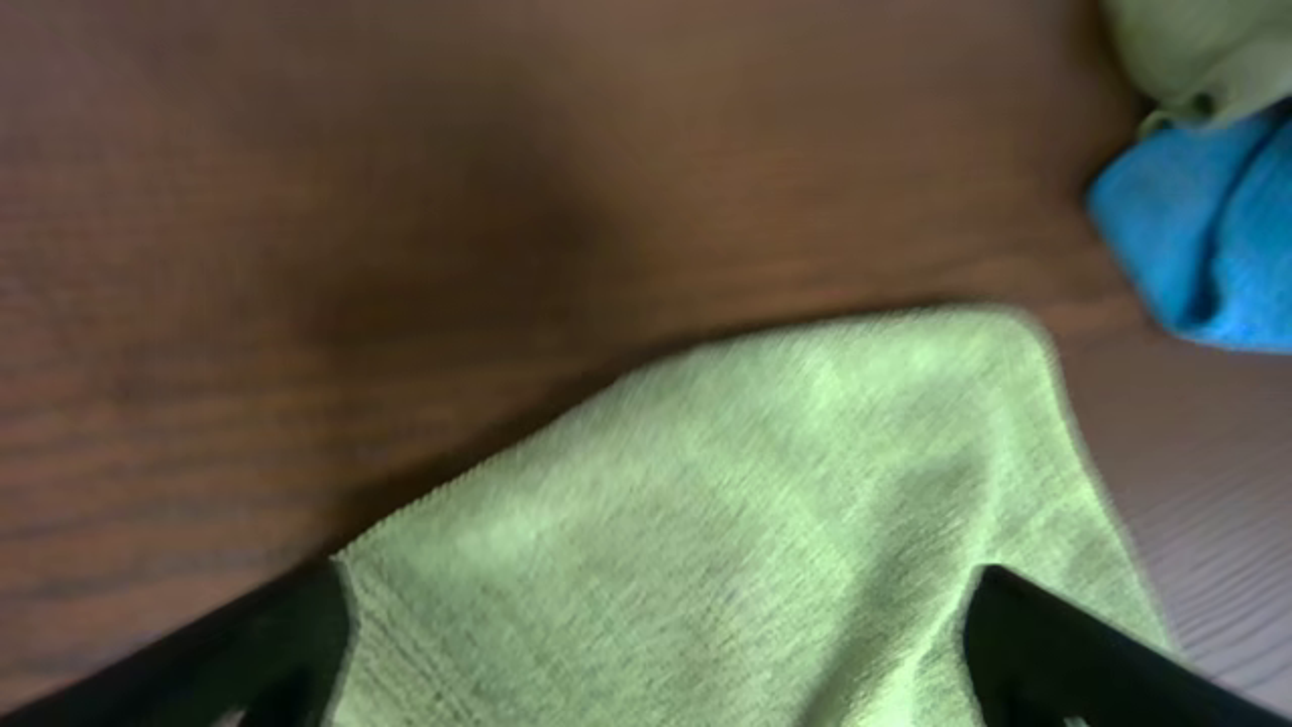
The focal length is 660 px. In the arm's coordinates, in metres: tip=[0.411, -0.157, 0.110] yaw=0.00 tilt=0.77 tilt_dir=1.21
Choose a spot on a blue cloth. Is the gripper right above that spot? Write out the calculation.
Blue cloth: at (1212, 231)
Where the gripper would land: (522, 564)
Gap right in the image ≈ 0.341 m
Gap up in the image ≈ 0.161 m
Image right, in the arm's axes = (cos(yaw), sin(yaw)) = (cos(0.00), sin(0.00)) = (1.000, 0.000)
Image up, in the arm's axes = (-sin(yaw), cos(yaw)) = (0.000, 1.000)
Move = gap right × image right + gap up × image up = 0.341 × (1.000, 0.000) + 0.161 × (0.000, 1.000) = (0.341, 0.161) m
Goal = tip + move = (0.411, -0.157) + (0.341, 0.161) = (0.752, 0.004) m
Length of the move = √(0.341² + 0.161²) = 0.377 m
Lined up (within 0.02 m)? 0.377 ≥ 0.02, so no
